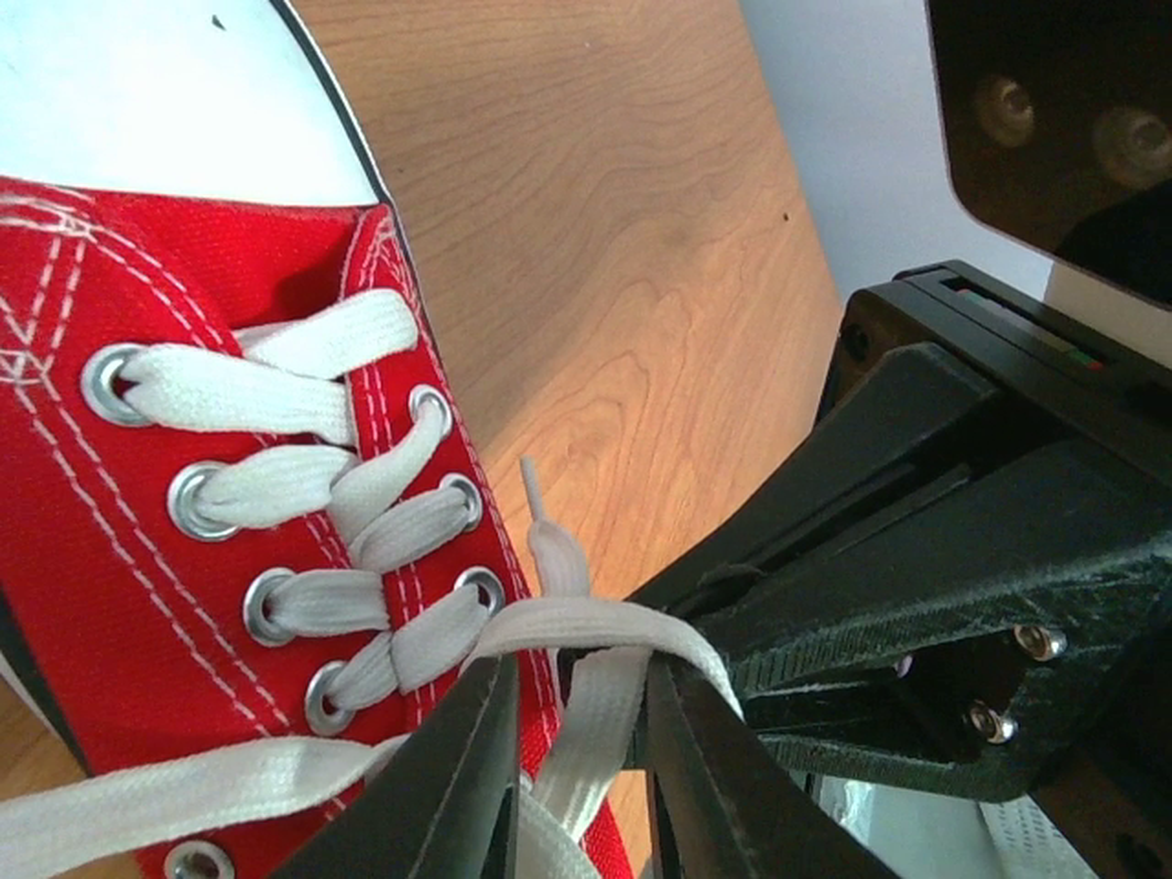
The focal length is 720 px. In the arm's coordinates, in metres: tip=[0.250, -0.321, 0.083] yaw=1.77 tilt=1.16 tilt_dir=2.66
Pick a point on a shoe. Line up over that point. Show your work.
Shoe: pixel (259, 563)
Where the gripper would land: (584, 701)
Error right in the picture ≈ -0.033 m
Error up in the picture ≈ 0.016 m
Picture right, in the arm's axes = (cos(yaw), sin(yaw)) = (cos(1.77), sin(1.77)) = (-0.198, 0.980)
Picture up, in the arm's axes = (-sin(yaw), cos(yaw)) = (-0.980, -0.198)
Move = error right × picture right + error up × picture up = -0.033 × (-0.198, 0.980) + 0.016 × (-0.980, -0.198) = (-0.009, -0.036) m
New position = tip + move = (0.250, -0.321) + (-0.009, -0.036) = (0.241, -0.357) m
Length of the move = √((-0.009)² + (-0.036)²) = 0.037 m
Already lined up (within 0.02 m)? 0.037 ≥ 0.02, so no
